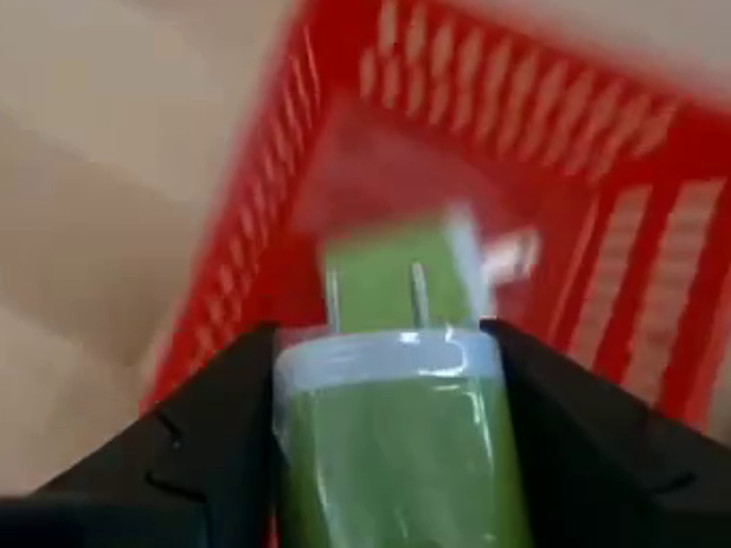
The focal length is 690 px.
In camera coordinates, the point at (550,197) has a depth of 21 cm.
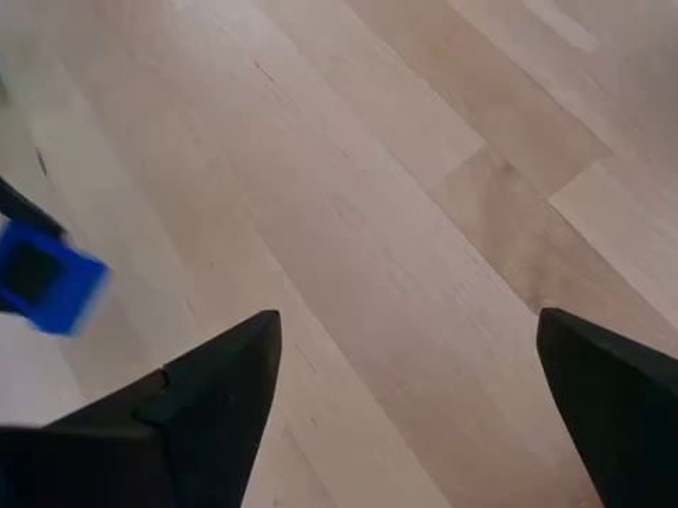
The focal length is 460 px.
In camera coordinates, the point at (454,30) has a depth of 29 cm.
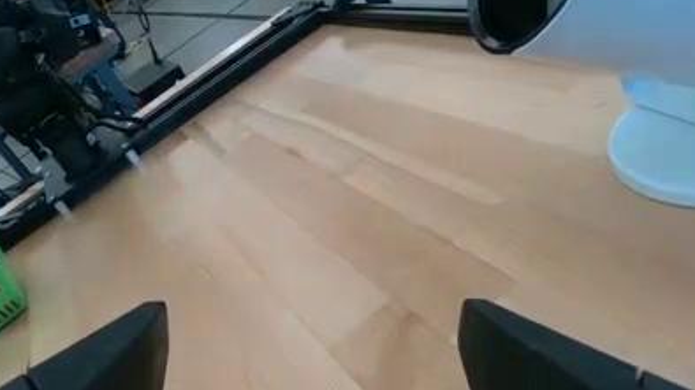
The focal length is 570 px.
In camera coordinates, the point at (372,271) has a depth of 35 cm.
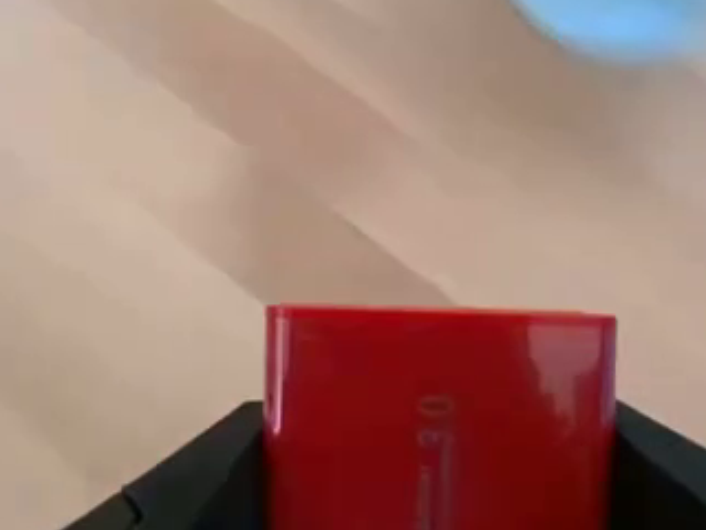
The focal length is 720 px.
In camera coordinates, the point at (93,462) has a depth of 27 cm.
